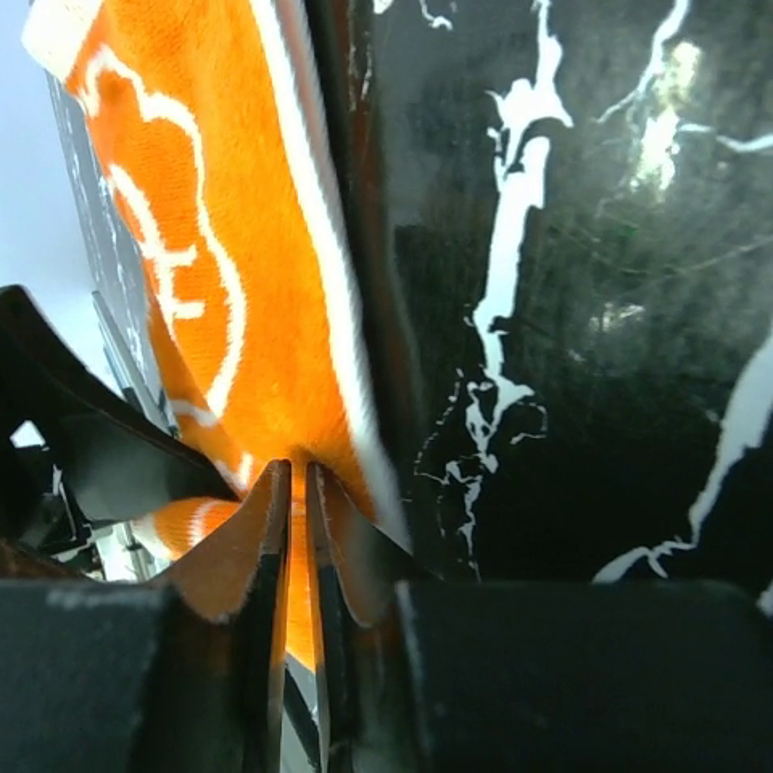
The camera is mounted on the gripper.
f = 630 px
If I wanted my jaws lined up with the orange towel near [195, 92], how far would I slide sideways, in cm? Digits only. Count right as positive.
-2.1
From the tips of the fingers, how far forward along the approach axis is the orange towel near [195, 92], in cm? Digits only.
5.3
